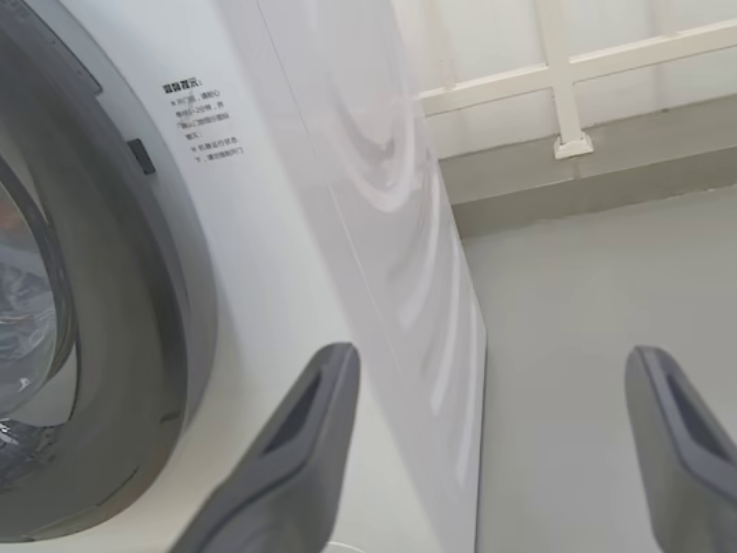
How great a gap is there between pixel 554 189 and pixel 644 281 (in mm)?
306

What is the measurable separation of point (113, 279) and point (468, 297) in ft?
1.814

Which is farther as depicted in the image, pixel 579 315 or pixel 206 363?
pixel 579 315

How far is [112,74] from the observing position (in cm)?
40.1

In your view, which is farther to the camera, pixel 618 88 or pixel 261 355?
pixel 618 88

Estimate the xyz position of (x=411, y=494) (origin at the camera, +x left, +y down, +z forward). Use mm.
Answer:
(-33, 174, 527)

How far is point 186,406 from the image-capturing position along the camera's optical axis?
0.454m

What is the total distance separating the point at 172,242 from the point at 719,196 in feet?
3.422

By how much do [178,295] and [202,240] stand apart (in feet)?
0.140

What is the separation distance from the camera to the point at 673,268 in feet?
3.247

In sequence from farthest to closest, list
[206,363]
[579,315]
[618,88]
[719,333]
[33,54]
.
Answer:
[618,88], [579,315], [719,333], [206,363], [33,54]

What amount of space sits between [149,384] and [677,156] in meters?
1.038

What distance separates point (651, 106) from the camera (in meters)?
1.357

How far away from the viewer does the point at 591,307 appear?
0.980 metres

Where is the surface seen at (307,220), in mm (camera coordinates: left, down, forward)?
(37, -34, 427)

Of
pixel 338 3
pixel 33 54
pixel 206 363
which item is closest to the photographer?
pixel 33 54

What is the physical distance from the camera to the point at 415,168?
2.418 ft

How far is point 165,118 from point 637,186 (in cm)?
99.9

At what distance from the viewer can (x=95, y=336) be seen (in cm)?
45.5

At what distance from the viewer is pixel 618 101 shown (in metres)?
1.364

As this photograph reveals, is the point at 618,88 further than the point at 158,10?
Yes

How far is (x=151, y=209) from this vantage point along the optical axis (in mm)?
400

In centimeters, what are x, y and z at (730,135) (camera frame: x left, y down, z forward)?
(-66.2, -26.3, 116.5)
